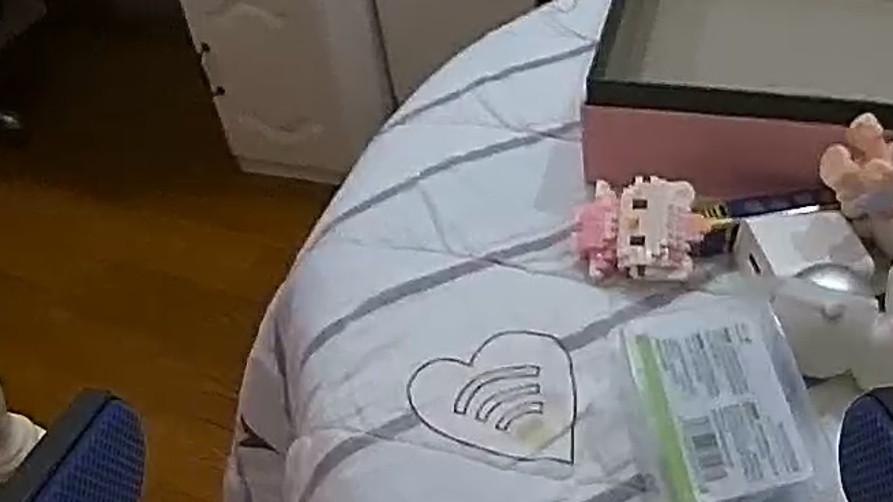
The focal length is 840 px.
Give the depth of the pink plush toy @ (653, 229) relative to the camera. 34.3 cm.
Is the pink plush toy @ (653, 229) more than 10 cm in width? No.
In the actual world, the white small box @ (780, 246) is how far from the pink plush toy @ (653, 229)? 5.4 cm.
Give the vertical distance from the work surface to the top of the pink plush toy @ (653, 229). 2.8 cm.
